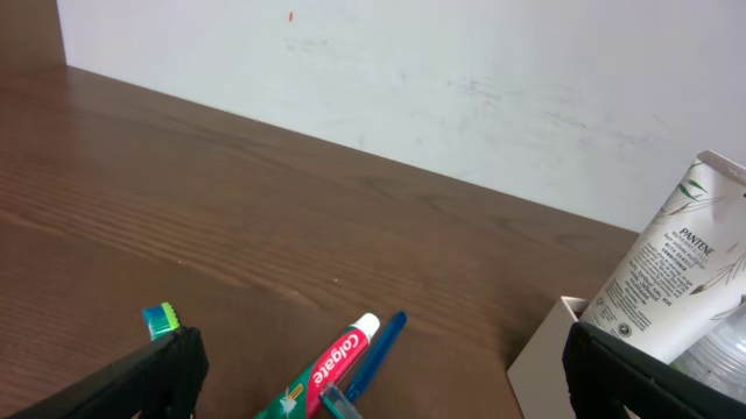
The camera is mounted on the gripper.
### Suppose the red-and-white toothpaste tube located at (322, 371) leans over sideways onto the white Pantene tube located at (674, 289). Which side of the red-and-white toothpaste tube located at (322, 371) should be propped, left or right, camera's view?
right

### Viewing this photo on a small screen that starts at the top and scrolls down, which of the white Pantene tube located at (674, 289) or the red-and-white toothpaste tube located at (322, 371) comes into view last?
the red-and-white toothpaste tube

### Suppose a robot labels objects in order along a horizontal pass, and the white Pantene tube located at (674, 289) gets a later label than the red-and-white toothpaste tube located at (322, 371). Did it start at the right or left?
left

